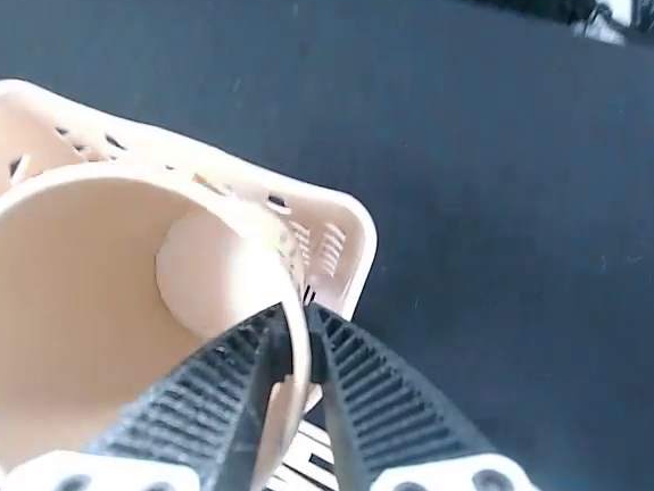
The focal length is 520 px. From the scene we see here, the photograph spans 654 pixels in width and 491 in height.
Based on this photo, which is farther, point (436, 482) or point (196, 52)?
point (196, 52)

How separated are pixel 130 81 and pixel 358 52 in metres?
0.15

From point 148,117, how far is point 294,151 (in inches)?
3.86

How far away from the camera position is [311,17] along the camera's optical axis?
0.35 m

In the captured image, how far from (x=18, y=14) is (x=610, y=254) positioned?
0.42 m

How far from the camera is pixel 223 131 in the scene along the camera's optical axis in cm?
33.5

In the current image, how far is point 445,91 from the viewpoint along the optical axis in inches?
13.42

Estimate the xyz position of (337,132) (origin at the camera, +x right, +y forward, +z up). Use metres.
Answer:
(0.007, 0.336, 0.074)

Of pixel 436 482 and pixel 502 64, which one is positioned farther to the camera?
pixel 502 64

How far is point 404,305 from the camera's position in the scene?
0.32 m

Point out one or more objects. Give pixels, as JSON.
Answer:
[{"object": "paper cup", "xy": [108, 307]}, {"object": "basket wall", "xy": [340, 239]}]

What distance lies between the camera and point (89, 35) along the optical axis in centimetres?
34.6

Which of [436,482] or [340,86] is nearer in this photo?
[436,482]

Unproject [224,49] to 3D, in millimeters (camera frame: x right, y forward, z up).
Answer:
(-69, 345, 132)

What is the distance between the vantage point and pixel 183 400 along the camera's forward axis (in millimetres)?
96

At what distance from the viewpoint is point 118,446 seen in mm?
85

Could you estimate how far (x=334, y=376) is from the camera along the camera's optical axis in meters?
0.11

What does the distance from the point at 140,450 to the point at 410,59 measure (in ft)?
1.04
